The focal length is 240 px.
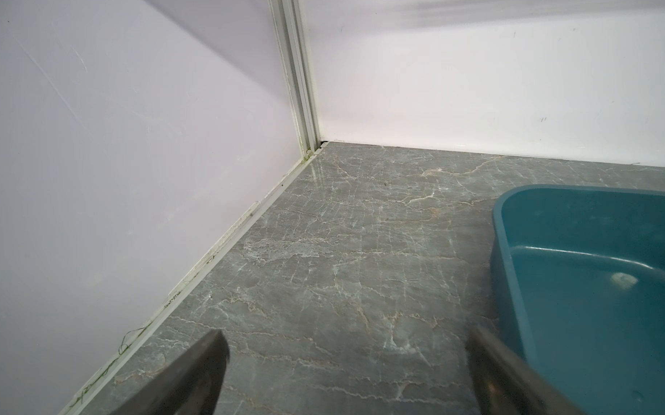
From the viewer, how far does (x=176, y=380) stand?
0.234ft

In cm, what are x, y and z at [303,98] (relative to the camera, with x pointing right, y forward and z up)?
(-5.5, 47.6, 19.8)

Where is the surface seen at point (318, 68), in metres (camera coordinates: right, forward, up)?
(-0.024, 0.455, 0.243)

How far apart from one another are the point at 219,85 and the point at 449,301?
1.185 ft

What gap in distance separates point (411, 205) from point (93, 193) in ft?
1.078

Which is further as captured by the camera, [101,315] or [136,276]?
[136,276]

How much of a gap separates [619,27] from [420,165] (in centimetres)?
26.6

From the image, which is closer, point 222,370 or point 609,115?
point 222,370

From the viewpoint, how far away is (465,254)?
9.54 inches

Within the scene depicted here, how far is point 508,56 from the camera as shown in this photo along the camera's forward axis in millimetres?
333

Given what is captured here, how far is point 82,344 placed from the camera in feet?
0.768

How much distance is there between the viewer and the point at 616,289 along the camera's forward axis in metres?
0.190

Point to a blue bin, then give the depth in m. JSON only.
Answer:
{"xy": [501, 233], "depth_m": 0.171}

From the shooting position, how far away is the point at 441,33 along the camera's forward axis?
13.83 inches

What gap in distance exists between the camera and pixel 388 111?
0.445 m

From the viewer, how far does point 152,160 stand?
27.0 cm

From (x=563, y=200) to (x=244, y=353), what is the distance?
295 millimetres
